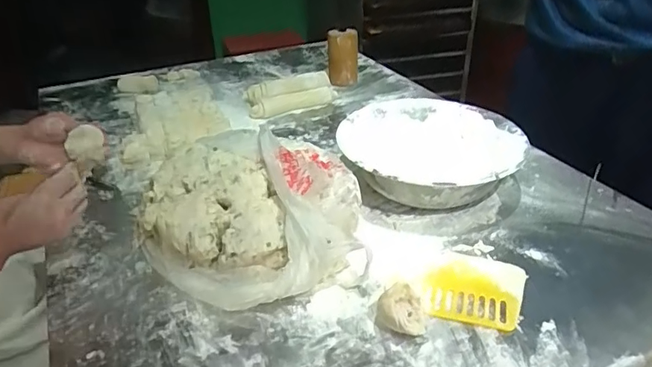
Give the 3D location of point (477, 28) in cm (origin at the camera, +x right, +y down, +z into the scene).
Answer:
(59.1, -60.6, 196.7)

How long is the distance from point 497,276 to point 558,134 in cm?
46.5

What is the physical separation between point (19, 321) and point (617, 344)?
82.7 centimetres

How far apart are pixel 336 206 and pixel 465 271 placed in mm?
183

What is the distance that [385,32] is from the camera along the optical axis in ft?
6.186

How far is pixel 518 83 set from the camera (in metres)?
0.965

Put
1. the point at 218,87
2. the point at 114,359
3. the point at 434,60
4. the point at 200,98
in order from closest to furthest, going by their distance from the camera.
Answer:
the point at 114,359 → the point at 200,98 → the point at 218,87 → the point at 434,60

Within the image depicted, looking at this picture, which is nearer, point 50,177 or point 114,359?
point 114,359

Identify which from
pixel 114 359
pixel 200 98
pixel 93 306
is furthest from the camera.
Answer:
pixel 200 98

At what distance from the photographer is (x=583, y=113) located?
0.927 meters

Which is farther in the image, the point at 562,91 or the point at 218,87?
the point at 218,87

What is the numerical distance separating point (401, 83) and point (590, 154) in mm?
435

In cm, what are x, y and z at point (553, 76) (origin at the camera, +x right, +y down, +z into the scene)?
(41.1, -19.4, 90.9)

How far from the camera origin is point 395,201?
2.459 feet

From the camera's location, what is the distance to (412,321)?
53.6cm

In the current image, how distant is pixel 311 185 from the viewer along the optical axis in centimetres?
65.3

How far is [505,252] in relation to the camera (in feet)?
2.169

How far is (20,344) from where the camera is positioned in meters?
0.762

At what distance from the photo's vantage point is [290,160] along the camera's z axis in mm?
687

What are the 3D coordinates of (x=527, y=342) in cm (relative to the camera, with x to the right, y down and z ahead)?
(21.4, 16.9, 53.5)

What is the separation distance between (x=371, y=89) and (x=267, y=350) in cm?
75.6

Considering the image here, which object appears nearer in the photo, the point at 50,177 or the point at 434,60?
the point at 50,177

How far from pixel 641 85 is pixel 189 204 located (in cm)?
77.4
